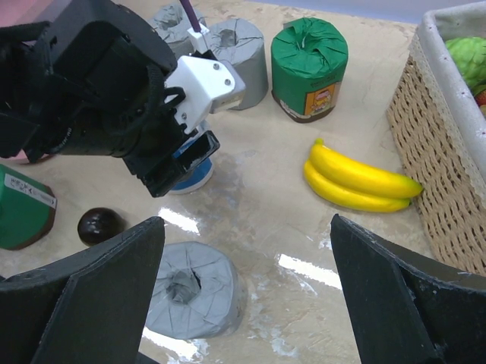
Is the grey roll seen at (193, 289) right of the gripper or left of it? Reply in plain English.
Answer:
With respect to the fingers, the grey roll seen at (193, 289) is located on the left.
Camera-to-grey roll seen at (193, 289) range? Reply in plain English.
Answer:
The scene depth at the grey roll seen at (193, 289) is 0.326 m.
